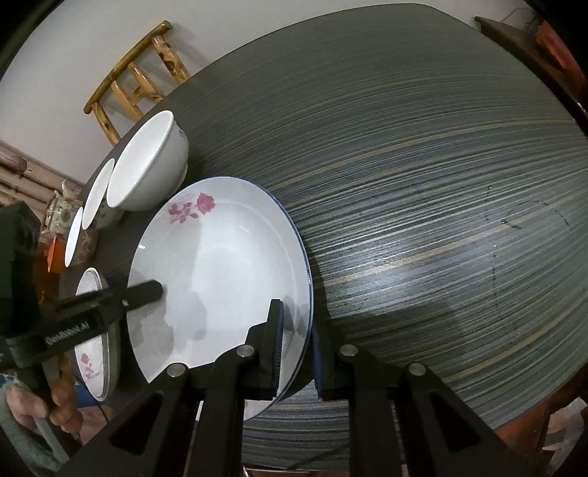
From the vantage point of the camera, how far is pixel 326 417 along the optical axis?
9.7 cm

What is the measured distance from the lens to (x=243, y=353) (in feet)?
0.24

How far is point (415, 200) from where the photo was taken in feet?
0.38

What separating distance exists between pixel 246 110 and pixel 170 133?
8.7cm

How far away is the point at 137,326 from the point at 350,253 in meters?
0.18

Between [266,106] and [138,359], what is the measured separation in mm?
262

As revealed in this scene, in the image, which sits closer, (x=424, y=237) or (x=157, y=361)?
(x=424, y=237)

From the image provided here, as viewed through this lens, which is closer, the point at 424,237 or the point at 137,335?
the point at 424,237

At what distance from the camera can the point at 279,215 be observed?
0.419 feet

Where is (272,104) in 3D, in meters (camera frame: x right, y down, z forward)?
(-0.018, -0.137, 0.189)

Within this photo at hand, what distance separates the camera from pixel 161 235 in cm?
17.6

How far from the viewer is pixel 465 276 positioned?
0.09 metres

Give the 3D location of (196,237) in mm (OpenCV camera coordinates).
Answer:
(-75, -6, 168)

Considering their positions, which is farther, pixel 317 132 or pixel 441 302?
pixel 317 132

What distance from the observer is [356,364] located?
68 mm

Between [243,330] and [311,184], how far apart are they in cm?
10.4

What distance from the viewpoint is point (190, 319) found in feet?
0.51

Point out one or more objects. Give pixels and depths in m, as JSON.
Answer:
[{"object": "wooden chair", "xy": [136, 81], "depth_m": 0.388}, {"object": "large white bowl", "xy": [147, 173], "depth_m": 0.148}]
